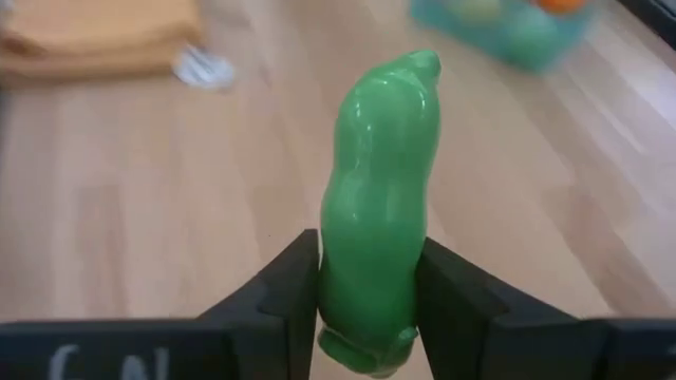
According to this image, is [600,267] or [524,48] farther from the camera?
[524,48]

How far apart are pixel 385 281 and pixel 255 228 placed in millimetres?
198

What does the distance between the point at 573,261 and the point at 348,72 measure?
0.862 feet

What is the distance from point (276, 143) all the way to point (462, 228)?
174mm

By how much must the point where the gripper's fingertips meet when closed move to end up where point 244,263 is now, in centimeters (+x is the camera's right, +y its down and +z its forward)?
(-7.9, 3.8, 14.3)

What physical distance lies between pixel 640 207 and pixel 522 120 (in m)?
0.124

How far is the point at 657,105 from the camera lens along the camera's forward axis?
359mm

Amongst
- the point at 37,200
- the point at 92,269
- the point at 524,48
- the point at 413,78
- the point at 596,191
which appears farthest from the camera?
the point at 524,48

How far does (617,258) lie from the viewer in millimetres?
273

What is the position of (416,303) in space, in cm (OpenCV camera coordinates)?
(2.1, 3.1, 9.1)

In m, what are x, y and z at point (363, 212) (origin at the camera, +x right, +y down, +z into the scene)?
(0.006, 0.006, 0.078)

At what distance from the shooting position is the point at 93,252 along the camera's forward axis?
24.9 centimetres

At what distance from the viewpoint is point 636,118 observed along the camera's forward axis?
34.8 cm

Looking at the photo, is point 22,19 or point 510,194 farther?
point 22,19

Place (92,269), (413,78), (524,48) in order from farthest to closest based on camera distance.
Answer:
(524,48) > (92,269) > (413,78)

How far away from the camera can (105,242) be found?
253 mm

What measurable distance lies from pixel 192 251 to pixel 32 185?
14.6 centimetres

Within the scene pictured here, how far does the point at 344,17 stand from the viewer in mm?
393

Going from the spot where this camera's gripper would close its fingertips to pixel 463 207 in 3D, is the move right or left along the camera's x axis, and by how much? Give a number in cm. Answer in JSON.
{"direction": "right", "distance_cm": 9.5}

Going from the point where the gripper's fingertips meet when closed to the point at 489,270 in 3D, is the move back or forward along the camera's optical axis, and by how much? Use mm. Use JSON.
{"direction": "forward", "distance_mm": 143}

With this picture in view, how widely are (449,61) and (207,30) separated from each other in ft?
0.865

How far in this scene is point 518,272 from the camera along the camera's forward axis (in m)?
0.262

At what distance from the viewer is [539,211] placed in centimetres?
28.9

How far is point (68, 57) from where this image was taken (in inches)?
12.26

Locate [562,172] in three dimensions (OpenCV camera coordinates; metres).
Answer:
(0.206, -0.012, 0.310)

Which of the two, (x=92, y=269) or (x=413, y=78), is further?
(x=92, y=269)

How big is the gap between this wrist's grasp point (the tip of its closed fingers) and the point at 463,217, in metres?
0.196
